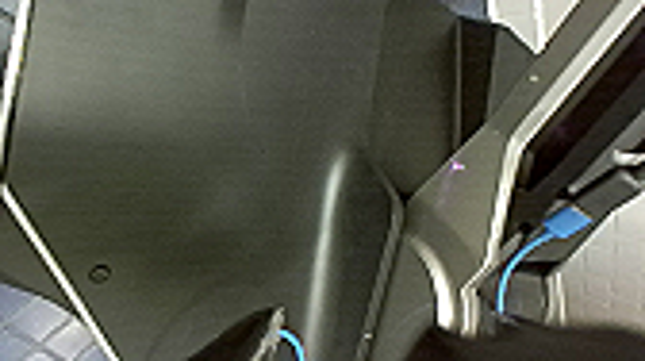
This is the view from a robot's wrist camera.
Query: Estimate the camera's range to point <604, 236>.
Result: ~111.0 cm.
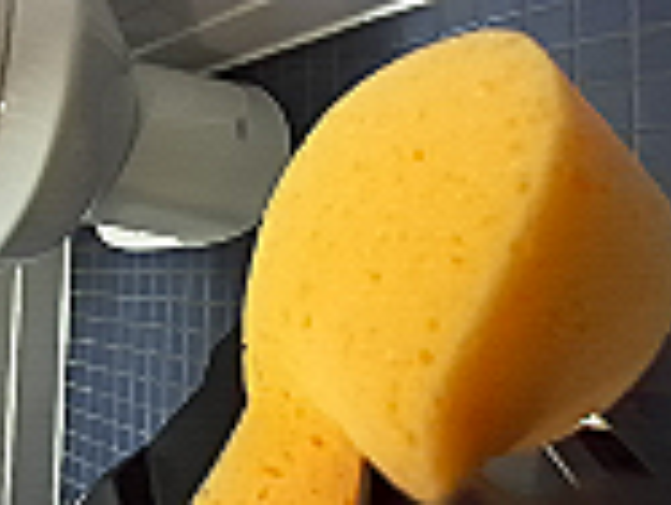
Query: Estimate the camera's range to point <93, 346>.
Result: ~100.6 cm.
